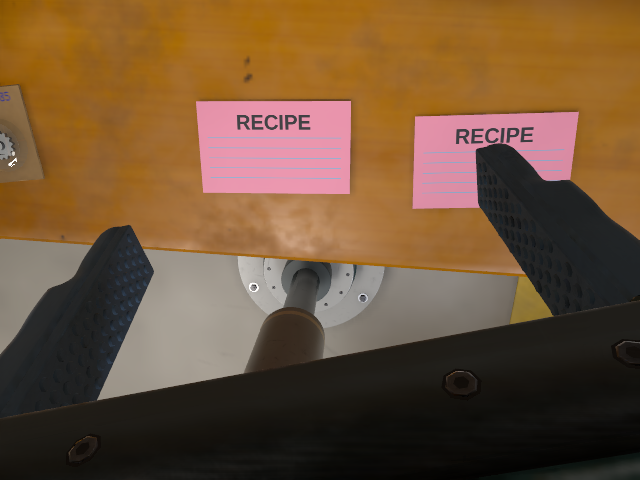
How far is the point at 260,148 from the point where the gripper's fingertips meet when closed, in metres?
0.253

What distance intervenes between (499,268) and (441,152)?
11.7 centimetres

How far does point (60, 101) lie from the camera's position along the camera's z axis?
394 millimetres

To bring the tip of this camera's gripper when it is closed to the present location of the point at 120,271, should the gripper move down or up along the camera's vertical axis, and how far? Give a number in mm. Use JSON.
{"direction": "down", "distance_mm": 18}

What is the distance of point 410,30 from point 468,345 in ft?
1.144

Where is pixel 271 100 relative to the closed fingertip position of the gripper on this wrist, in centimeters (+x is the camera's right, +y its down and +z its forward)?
(-3.4, -10.5, 23.0)

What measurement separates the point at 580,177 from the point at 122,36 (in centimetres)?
38.9

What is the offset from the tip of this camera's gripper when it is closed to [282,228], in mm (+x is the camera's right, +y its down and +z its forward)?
(-28, -2, 262)

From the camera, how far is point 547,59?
0.360 meters

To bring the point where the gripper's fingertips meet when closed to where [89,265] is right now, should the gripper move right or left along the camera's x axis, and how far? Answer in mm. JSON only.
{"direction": "left", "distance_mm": 61}

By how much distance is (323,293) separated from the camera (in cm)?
108.6

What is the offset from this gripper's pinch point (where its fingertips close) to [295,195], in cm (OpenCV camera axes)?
(-1.6, -3.0, 25.2)

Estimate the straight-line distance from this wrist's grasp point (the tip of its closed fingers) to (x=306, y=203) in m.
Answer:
0.255

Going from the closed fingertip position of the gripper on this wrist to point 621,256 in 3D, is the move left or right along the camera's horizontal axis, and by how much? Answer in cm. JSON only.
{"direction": "right", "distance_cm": 6.2}

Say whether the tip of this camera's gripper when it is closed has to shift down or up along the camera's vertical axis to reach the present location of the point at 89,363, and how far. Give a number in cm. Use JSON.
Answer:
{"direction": "down", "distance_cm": 3.9}

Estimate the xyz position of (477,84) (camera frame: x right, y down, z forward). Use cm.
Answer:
(12.4, -12.2, 36.9)

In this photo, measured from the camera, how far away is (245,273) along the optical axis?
3.990ft

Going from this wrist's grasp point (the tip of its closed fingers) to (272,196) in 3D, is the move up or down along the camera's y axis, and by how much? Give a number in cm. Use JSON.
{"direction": "up", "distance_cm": 2.9}

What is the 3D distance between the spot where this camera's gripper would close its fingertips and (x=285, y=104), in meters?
0.251

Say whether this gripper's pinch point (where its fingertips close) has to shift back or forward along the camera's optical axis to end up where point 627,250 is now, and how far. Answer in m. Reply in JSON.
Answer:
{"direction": "back", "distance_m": 0.063}
